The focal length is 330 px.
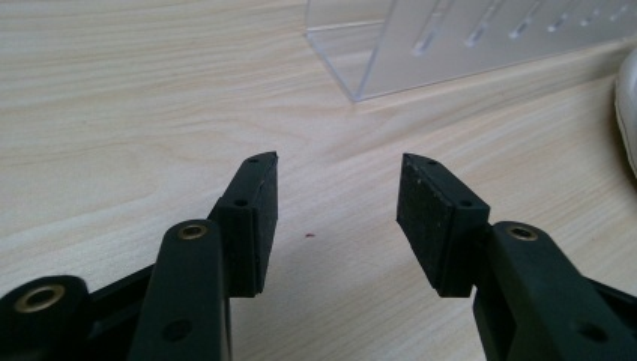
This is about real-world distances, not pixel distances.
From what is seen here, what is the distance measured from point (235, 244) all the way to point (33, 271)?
0.269 ft

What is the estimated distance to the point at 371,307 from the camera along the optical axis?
12.3 centimetres

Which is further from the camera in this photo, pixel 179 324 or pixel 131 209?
pixel 131 209

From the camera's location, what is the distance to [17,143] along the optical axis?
0.131 m

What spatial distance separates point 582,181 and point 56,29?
0.299 m

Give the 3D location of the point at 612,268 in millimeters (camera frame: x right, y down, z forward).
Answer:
(142, 42, 156)

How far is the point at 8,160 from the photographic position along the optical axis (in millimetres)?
126

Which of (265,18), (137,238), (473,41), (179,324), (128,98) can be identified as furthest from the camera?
(265,18)

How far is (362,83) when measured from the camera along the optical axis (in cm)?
17.0

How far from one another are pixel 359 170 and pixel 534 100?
0.493 feet

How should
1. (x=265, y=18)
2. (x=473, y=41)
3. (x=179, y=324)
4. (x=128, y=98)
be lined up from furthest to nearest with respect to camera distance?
(x=265, y=18), (x=473, y=41), (x=128, y=98), (x=179, y=324)

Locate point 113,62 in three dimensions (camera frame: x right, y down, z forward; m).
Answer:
(-0.104, -0.060, 0.164)

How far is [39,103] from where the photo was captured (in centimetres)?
14.3

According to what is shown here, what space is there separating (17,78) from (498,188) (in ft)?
0.778

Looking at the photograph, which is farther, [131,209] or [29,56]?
[29,56]

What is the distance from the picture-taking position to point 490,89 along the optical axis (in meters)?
0.217

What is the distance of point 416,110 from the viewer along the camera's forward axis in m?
0.190

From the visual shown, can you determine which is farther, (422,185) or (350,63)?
(350,63)

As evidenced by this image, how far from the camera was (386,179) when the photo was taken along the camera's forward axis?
158mm

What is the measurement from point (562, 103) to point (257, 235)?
0.805ft

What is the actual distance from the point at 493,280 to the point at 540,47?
22.9 cm

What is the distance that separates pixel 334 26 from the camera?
216 mm

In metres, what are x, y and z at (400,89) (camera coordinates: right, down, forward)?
(0.048, -0.054, 0.193)
